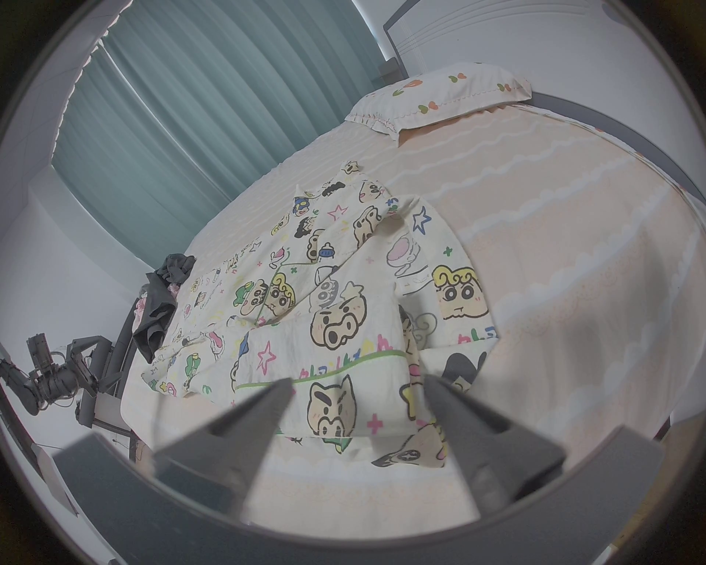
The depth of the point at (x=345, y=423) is 9 cm.
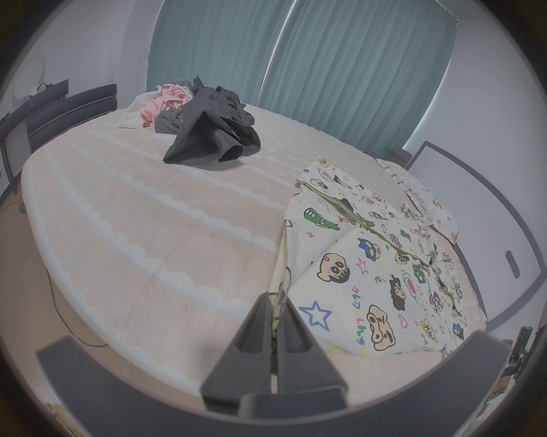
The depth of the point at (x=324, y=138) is 86 cm.
